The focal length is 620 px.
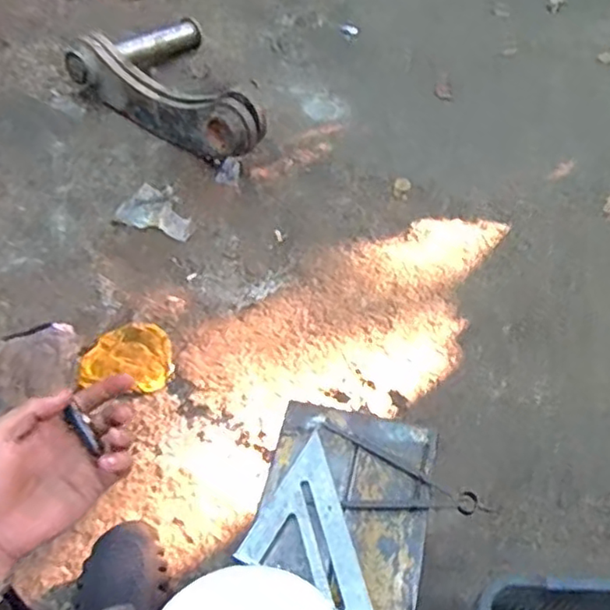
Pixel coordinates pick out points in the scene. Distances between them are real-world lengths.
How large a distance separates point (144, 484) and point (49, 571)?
0.180 meters

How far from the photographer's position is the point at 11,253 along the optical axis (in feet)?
4.453

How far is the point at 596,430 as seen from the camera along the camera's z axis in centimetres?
109.4

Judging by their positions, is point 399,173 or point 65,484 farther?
point 399,173

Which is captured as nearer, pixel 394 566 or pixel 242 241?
pixel 394 566

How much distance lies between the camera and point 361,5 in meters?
2.073

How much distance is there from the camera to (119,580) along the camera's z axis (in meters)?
0.876

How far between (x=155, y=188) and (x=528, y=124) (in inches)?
40.43

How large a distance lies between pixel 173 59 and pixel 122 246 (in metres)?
0.695

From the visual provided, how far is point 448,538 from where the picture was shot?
3.246 ft

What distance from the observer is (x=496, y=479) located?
3.347 feet

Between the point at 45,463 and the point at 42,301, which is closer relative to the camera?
the point at 45,463

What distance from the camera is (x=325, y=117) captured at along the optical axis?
1715 mm

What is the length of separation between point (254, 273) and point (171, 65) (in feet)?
2.577

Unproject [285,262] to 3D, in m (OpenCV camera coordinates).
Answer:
(-0.036, -0.091, 1.394)

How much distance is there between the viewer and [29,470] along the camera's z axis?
0.460 metres

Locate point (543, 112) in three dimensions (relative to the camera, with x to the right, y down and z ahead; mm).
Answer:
(699, -558, 1769)

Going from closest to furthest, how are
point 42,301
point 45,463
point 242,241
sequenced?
point 45,463 < point 42,301 < point 242,241

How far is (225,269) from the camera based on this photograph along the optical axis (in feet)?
4.557

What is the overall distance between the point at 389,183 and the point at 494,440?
73.3 centimetres

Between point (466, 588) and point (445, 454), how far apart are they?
0.224m

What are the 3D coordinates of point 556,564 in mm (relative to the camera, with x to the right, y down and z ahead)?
(419, 432, 955)

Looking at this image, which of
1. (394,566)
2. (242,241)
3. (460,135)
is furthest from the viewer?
(460,135)
